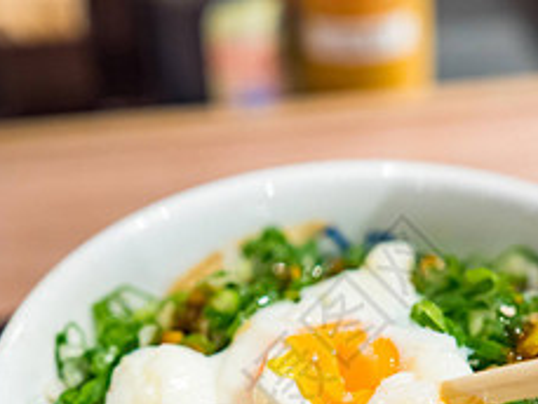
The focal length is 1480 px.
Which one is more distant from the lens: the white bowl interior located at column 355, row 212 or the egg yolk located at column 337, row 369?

The white bowl interior

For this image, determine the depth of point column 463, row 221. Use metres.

0.348 metres

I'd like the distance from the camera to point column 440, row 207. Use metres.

0.349 metres

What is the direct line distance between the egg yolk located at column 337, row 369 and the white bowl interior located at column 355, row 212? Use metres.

0.062 metres

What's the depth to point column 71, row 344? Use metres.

0.325 metres

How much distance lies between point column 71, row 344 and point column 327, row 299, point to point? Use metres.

0.057 metres

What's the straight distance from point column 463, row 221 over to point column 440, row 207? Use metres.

0.006 metres

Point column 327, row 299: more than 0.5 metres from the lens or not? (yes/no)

No

